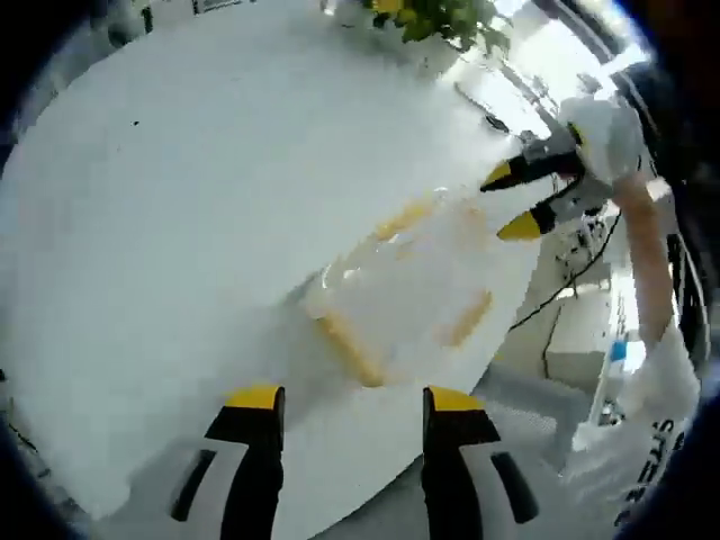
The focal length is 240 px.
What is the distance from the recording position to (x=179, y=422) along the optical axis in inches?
5.58

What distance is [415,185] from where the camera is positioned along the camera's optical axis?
0.959 feet

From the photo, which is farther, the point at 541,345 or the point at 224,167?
the point at 541,345

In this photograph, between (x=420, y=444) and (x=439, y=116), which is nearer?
(x=420, y=444)

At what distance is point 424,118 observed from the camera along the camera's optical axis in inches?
13.37

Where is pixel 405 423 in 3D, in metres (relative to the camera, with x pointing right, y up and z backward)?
(0.054, -0.170, -0.235)

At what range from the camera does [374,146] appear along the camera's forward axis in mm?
279

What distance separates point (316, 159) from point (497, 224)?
1.029 feet

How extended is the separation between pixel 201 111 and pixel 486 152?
0.52 meters

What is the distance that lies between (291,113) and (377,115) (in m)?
0.13

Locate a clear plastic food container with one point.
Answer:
(411, 287)

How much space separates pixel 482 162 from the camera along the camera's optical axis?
14.91 inches

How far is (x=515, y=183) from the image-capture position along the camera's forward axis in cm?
20.6

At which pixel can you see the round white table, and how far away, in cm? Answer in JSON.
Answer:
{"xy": [169, 203], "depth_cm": 17.4}

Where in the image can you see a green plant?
(444, 17)

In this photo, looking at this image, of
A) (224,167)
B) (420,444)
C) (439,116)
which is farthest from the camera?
(439,116)

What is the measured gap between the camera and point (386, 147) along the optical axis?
11.31 inches

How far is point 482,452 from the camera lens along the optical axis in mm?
53

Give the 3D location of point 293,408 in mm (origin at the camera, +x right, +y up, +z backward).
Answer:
(-61, -122, -191)

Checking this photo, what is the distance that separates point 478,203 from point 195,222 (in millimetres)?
395
